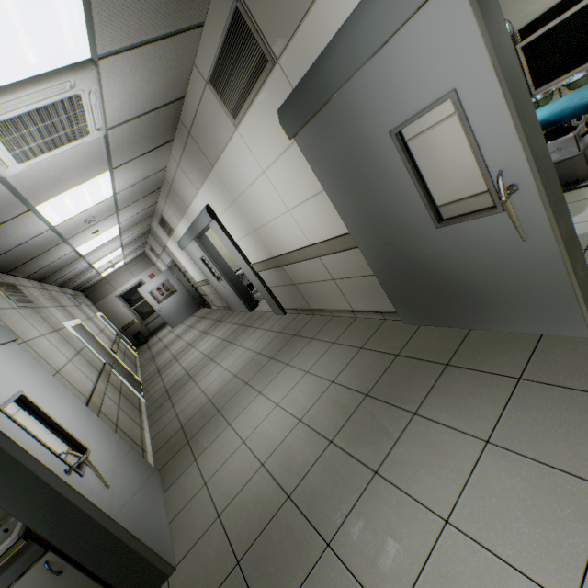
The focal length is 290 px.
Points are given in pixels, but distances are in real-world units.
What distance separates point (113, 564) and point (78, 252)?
6286 mm

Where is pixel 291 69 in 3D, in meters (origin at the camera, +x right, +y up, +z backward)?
(-0.02, 1.68, -2.21)

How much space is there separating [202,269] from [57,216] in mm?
3774

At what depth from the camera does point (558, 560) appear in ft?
3.92

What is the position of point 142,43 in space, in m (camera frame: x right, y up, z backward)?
(-1.17, 1.93, -2.27)

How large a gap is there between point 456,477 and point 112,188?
533 cm

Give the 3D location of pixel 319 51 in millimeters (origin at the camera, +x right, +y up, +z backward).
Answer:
(170, 1628, -1977)

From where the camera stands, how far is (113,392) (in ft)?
15.8

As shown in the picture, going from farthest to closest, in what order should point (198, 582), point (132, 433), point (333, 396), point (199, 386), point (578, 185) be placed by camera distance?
point (199, 386) > point (132, 433) > point (578, 185) > point (333, 396) > point (198, 582)

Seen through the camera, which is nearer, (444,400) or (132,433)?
(444,400)

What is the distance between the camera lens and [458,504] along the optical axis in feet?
5.06

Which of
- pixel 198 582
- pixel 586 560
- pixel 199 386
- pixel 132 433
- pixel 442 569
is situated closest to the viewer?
pixel 586 560

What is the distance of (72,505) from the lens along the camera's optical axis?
6.40 feet

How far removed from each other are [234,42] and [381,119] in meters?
1.49

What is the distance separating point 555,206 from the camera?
167 centimetres

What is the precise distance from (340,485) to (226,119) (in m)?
3.52

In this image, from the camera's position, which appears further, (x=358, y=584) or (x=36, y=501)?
(x=36, y=501)

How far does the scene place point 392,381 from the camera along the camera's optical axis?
2539 mm

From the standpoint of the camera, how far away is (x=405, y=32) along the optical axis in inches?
59.8

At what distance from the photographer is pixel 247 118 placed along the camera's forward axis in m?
2.89

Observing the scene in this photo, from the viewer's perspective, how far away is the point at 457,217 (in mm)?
1989

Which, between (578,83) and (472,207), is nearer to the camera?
(472,207)

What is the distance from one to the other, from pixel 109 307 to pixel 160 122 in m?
11.9
